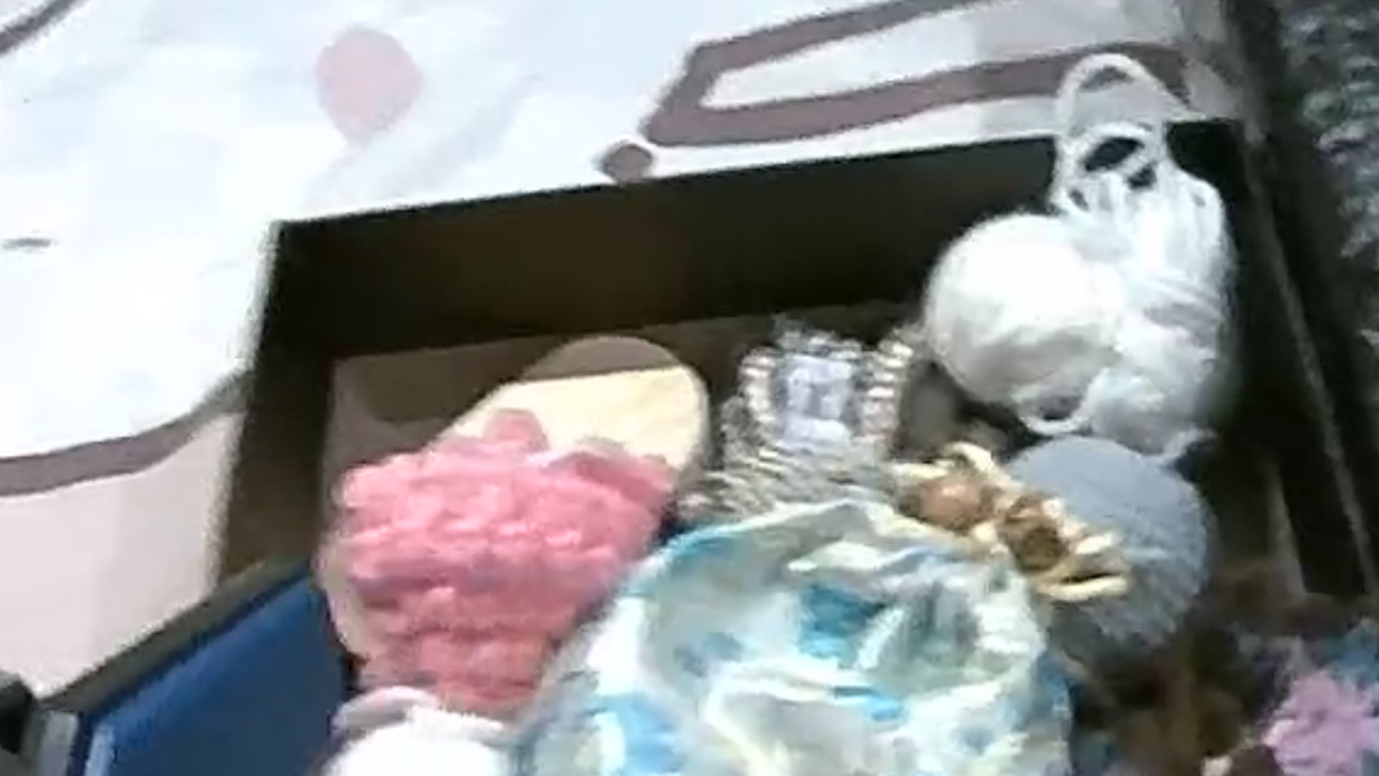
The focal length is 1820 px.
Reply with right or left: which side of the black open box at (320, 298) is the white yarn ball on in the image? right
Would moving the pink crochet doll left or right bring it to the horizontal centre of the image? right
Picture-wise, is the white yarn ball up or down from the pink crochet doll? up
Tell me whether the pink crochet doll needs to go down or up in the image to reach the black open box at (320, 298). up
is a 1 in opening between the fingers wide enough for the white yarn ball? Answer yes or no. no
